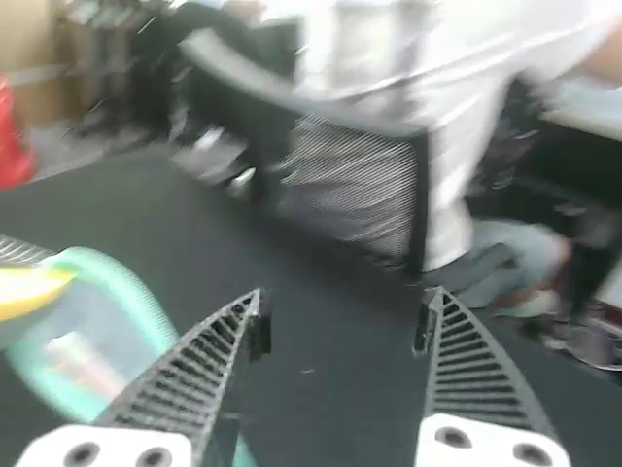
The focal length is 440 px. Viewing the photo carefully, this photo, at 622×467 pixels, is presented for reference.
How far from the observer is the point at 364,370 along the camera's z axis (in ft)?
1.328

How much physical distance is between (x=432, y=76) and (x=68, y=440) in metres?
0.520

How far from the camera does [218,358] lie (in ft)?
0.330

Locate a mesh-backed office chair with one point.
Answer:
(355, 190)

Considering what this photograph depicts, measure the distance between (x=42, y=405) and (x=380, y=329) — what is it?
0.992 feet

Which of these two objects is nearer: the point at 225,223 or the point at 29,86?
the point at 225,223

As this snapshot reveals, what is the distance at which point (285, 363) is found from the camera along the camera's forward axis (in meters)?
0.403

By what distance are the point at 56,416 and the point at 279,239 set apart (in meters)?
0.293

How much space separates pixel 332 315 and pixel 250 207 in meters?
0.214

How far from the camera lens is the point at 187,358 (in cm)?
9.8

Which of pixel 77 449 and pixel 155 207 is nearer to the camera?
pixel 77 449

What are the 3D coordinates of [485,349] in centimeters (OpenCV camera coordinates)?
(4.0, 2.7, 9.8)

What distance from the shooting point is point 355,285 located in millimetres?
494

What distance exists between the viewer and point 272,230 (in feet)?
1.850

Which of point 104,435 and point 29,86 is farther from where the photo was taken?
point 29,86

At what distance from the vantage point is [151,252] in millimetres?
510

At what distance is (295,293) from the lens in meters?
0.477

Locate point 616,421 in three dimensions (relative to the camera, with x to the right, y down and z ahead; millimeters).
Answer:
(271, 169, 381)
